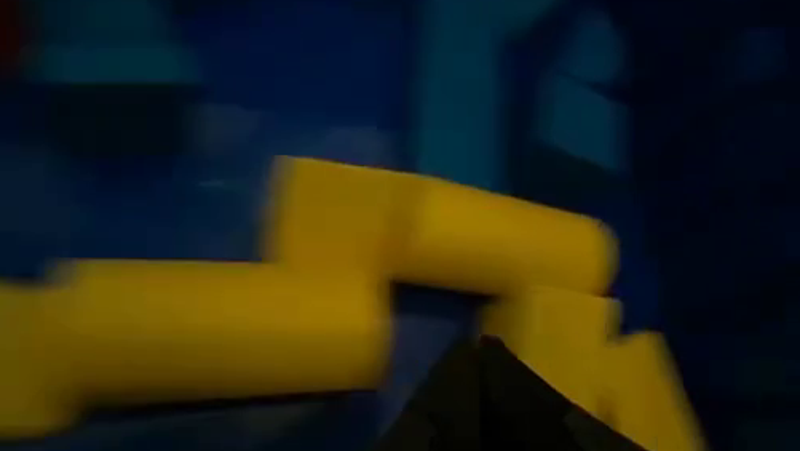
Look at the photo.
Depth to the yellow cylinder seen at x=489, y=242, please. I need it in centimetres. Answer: 14 cm
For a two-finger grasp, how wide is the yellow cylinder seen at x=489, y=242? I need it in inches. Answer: 1 in
